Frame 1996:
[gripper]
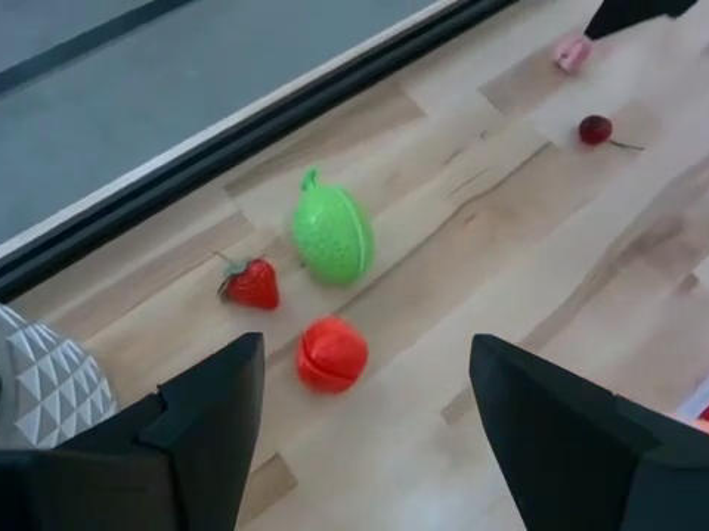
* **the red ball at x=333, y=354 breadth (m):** 0.044
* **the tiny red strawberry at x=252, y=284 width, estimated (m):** 0.034
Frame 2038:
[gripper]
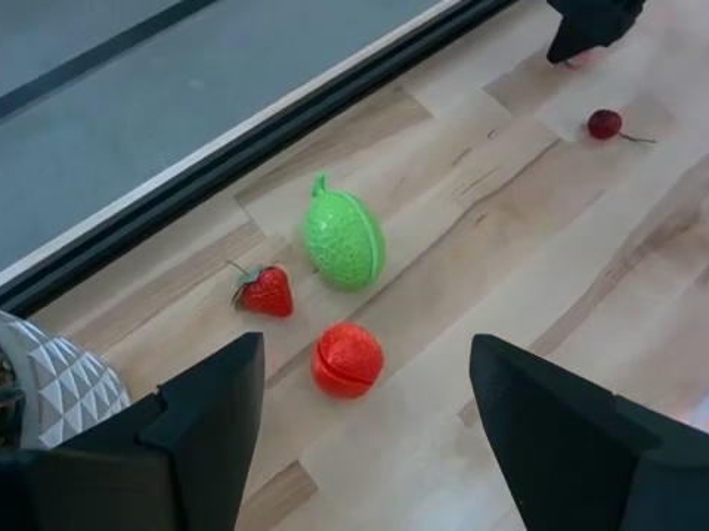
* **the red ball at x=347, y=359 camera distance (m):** 0.278
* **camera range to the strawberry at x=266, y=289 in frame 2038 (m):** 0.304
